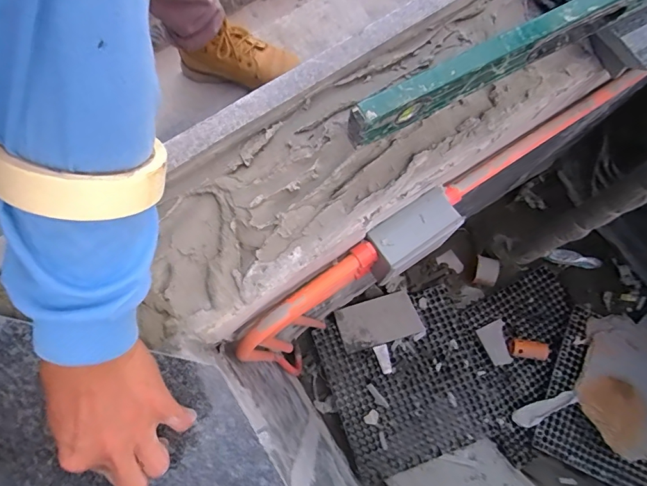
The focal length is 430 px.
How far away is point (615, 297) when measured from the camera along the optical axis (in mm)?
1598

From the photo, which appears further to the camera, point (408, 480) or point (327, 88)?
point (408, 480)

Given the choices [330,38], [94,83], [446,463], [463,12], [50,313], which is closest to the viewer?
[94,83]

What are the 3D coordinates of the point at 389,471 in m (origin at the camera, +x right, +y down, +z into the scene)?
(0.209, 0.728, 1.378)

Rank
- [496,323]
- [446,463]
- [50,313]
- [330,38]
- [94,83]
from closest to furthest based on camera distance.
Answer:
[94,83] < [50,313] < [330,38] < [446,463] < [496,323]

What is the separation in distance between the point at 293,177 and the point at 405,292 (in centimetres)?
113.7

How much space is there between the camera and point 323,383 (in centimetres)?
150.7

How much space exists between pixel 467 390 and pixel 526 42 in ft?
4.161

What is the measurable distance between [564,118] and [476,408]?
1.096m

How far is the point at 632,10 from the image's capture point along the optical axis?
49.8 centimetres

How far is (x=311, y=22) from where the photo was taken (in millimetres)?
1040

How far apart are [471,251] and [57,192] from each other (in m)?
1.557

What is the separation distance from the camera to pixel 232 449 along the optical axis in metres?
0.387

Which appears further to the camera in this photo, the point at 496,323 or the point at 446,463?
the point at 496,323

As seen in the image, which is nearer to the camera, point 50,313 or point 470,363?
point 50,313

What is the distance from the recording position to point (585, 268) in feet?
5.270

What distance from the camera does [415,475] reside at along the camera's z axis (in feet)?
4.621

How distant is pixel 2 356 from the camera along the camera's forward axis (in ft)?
1.322

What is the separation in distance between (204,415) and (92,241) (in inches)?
8.46

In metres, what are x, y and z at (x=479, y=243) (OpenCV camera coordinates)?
(0.580, 0.004, 1.606)

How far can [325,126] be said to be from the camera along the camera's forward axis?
1.654ft

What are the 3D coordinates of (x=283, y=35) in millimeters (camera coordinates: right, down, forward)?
(-96, -498, 1038)

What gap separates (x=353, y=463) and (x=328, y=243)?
3.744 ft
